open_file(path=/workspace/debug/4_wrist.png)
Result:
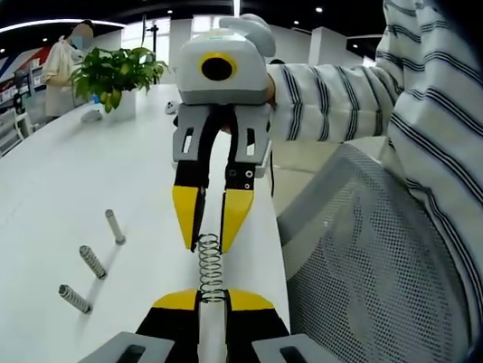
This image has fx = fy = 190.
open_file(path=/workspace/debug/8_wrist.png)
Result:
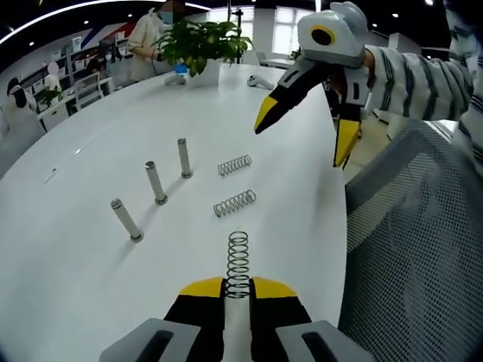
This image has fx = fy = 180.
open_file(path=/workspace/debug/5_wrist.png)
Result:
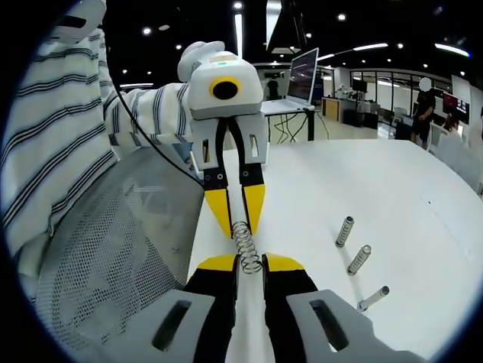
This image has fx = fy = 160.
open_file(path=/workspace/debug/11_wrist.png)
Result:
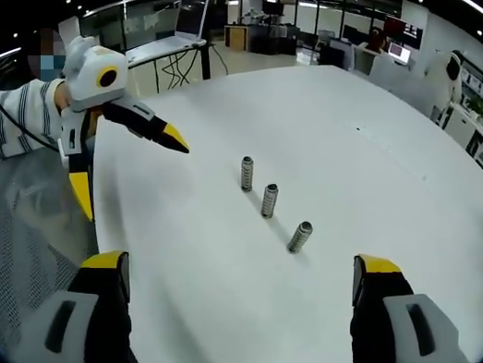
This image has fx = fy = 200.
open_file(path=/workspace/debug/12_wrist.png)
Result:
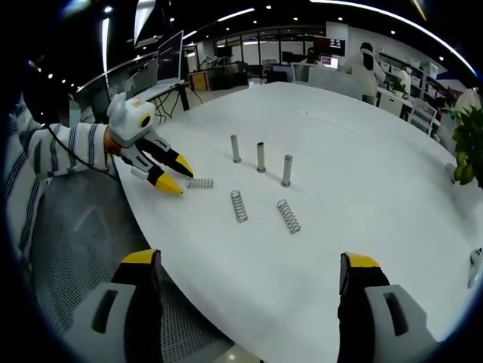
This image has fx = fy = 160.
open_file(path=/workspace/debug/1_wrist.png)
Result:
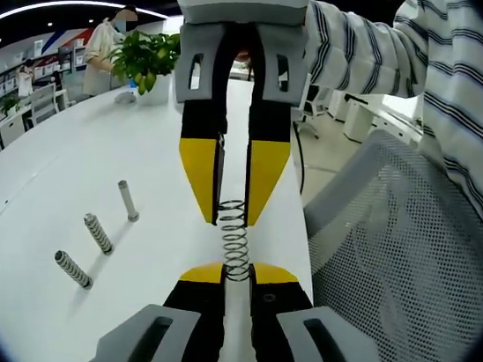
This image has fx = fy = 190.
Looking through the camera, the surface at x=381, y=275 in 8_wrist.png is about 14.2 centimeters away.
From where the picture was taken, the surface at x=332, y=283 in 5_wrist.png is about 16.0 centimeters away.
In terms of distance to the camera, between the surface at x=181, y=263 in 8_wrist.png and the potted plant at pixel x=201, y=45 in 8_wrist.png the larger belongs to the potted plant at pixel x=201, y=45 in 8_wrist.png.
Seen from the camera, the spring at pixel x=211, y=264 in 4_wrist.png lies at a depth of 12.7 centimeters.
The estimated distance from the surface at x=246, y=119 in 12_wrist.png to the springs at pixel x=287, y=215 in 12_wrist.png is 38.1 centimeters.
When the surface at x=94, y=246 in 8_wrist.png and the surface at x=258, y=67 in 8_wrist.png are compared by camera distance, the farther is the surface at x=258, y=67 in 8_wrist.png.
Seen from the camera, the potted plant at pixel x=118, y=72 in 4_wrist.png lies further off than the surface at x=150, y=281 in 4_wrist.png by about 29.7 centimeters.
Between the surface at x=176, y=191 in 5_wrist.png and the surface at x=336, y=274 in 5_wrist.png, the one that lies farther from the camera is the surface at x=176, y=191 in 5_wrist.png.
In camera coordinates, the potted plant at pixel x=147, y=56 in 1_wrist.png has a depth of 49.1 centimeters.
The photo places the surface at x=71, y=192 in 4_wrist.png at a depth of 27.7 centimeters.
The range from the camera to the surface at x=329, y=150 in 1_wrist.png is 259.5 centimeters.
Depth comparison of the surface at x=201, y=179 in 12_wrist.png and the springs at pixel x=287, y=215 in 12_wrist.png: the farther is the surface at x=201, y=179 in 12_wrist.png.
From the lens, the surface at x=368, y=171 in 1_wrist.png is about 20.1 centimeters away.
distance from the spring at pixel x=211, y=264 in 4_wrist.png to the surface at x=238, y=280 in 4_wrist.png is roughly 10.6 centimeters
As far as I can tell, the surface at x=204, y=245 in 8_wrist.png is 17.9 centimeters from the camera.
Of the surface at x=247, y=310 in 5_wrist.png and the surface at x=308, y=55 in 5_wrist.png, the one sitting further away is the surface at x=308, y=55 in 5_wrist.png.
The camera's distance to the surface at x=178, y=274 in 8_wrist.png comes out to 15.2 centimeters.
